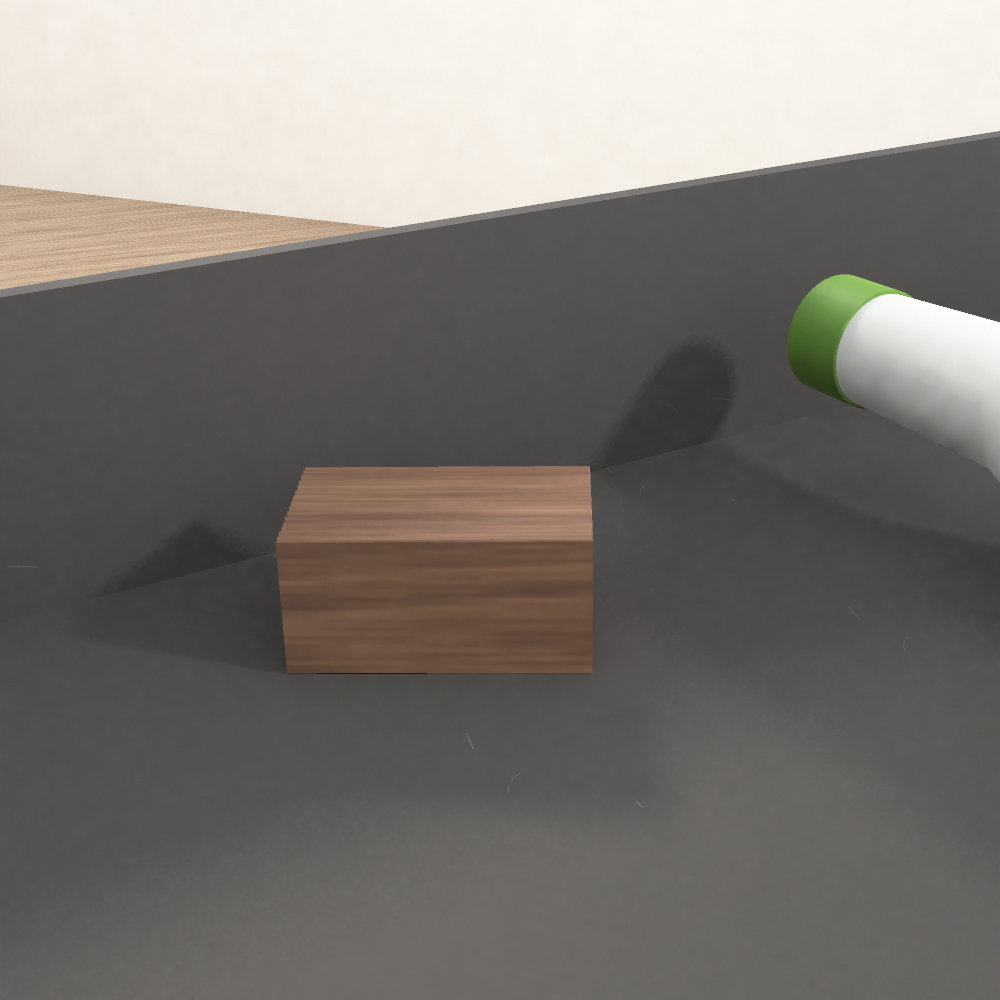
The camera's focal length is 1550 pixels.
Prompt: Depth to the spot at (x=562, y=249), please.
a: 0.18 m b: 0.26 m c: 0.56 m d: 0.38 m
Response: d

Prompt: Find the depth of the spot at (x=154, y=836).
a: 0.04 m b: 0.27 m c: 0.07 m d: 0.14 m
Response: b

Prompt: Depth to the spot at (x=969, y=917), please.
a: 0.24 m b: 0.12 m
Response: a

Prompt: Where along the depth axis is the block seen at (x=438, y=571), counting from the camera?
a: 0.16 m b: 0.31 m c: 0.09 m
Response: b

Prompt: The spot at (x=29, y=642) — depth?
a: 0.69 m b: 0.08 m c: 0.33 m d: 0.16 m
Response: c

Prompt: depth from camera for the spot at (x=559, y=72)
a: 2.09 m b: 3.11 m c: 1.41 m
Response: b

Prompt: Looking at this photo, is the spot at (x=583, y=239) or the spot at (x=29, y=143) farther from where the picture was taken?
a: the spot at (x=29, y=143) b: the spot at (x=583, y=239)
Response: a

